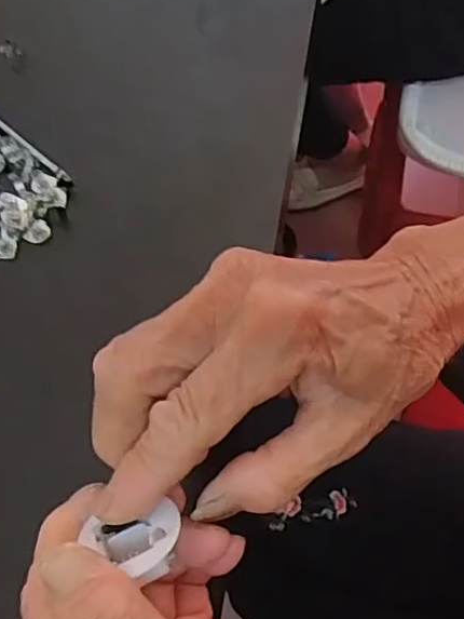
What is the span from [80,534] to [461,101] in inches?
30.13

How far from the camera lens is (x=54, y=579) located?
6.75 inches

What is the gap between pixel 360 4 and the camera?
2.713ft

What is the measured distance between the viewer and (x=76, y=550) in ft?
0.581

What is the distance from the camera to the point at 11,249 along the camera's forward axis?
12.75 inches

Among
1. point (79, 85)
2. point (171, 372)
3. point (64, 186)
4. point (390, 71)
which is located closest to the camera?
point (171, 372)

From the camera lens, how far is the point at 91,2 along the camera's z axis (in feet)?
1.948

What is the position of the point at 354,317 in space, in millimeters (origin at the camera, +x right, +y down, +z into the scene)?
(39, 3, 189)

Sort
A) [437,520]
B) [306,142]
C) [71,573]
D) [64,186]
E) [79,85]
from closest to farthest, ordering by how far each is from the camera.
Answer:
[71,573]
[64,186]
[437,520]
[79,85]
[306,142]

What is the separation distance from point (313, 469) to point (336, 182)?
1.129 metres

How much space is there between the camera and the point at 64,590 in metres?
0.170

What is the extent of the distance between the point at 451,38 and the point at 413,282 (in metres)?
0.745

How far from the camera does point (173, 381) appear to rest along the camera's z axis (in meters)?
0.195

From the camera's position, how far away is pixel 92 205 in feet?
2.668

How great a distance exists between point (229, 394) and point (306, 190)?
1137mm

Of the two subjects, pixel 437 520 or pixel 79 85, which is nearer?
pixel 437 520

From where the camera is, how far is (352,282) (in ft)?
0.653

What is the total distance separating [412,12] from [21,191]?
661mm

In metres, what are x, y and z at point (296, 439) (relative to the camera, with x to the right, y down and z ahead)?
(0.021, 0.043, 0.194)

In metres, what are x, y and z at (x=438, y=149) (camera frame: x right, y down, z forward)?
(0.275, -0.204, 0.810)

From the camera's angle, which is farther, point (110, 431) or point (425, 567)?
point (425, 567)

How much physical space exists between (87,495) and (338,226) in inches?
45.80

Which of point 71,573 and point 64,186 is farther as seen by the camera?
point 64,186
